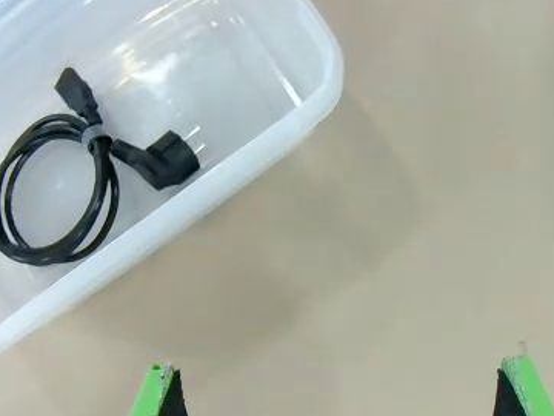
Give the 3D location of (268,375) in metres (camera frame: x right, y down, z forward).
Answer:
(-0.008, 0.125, 0.409)

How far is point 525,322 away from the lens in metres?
0.393

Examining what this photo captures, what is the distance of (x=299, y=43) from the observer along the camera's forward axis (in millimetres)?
361

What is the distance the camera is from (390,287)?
0.410 metres

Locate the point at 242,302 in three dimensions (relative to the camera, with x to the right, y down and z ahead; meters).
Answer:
(-0.027, 0.071, 0.420)

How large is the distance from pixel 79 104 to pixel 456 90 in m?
0.301

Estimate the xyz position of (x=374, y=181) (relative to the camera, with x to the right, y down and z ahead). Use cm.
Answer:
(7.5, -2.1, 42.4)

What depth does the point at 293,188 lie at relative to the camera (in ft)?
1.411

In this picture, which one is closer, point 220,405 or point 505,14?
point 220,405

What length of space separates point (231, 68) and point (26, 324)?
0.251 metres

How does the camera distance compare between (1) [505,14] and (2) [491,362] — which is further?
(1) [505,14]

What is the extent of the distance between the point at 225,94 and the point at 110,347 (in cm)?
22.1

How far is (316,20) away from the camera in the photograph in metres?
0.323

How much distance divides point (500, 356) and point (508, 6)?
297mm

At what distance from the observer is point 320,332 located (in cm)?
41.0

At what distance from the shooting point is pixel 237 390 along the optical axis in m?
0.410

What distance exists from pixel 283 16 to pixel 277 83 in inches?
3.27

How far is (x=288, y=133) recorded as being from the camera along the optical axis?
12.72 inches

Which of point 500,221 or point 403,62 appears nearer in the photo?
point 500,221

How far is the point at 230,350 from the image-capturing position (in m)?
0.415

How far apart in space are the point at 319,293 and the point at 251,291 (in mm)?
51
